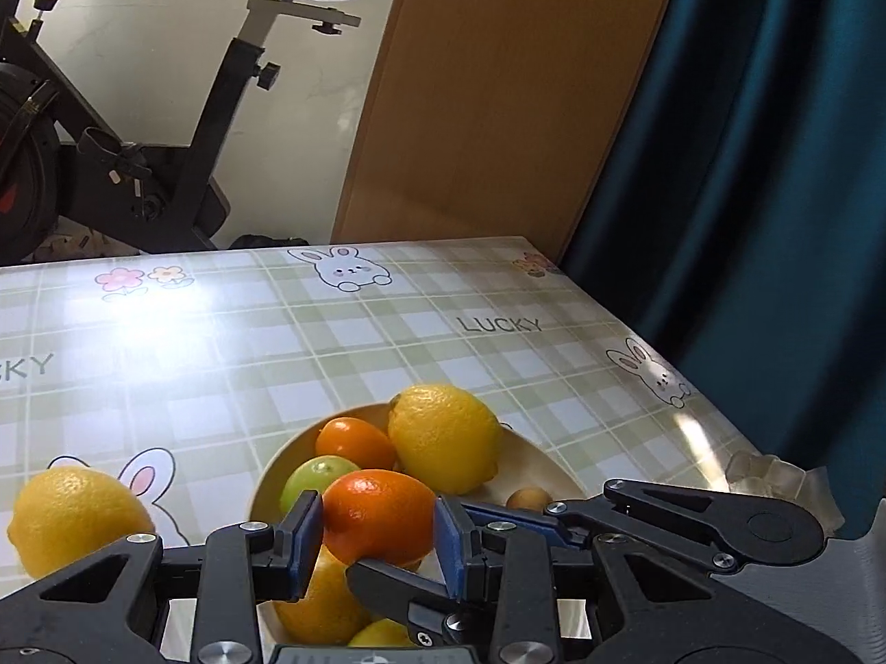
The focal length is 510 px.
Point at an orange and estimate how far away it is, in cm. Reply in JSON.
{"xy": [379, 514], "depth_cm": 14.3}
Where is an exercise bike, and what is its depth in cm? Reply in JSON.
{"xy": [159, 199], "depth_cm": 92.2}
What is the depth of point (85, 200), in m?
0.942
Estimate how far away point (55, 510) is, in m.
0.165
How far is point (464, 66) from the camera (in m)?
0.506
